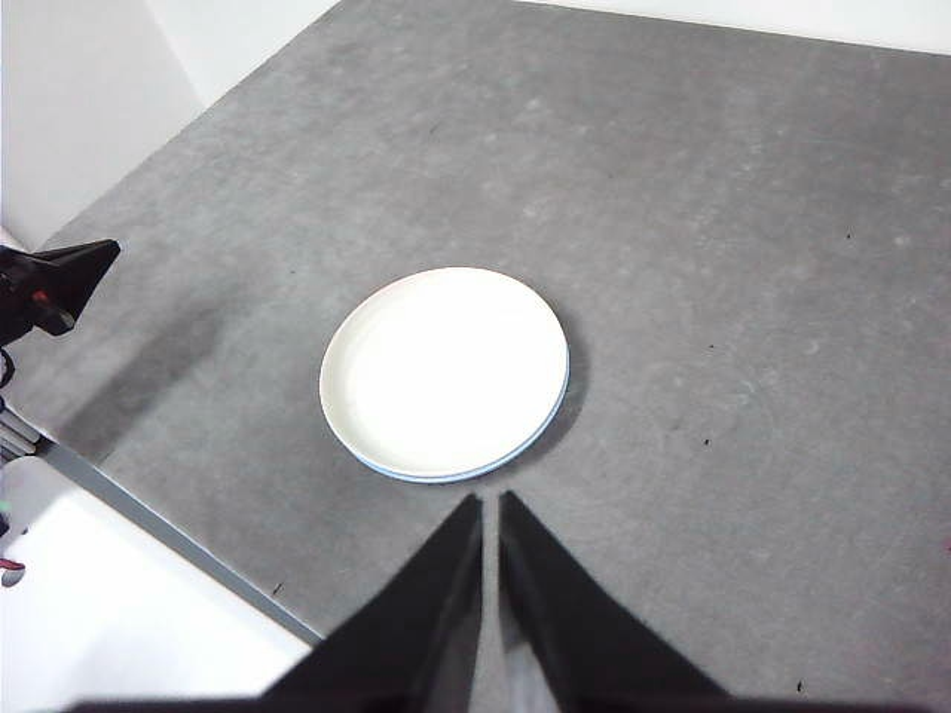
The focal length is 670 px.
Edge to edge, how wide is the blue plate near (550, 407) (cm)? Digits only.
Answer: 20.9
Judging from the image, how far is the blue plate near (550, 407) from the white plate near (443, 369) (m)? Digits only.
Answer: 0.102
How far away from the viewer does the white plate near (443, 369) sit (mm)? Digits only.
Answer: 560
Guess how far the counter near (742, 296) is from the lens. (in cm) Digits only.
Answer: 55.6
